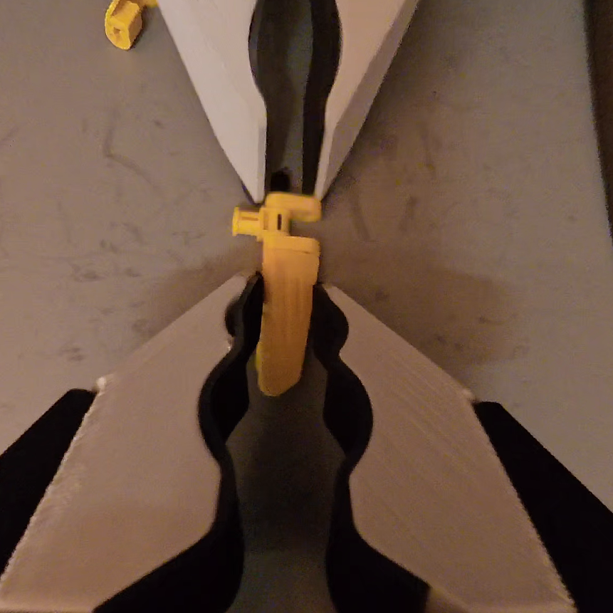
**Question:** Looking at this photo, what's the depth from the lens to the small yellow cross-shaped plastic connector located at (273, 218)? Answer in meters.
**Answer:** 0.153 meters

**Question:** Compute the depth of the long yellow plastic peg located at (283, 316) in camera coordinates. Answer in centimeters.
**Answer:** 14.6 centimeters

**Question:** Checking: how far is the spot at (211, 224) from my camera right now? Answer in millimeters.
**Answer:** 157 millimeters

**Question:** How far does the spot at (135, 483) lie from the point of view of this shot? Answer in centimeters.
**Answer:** 7.7 centimeters

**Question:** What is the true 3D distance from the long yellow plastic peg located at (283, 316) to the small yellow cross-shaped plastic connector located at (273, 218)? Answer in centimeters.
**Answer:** 2.7 centimeters

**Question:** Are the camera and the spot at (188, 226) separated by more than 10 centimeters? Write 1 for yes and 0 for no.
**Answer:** 1

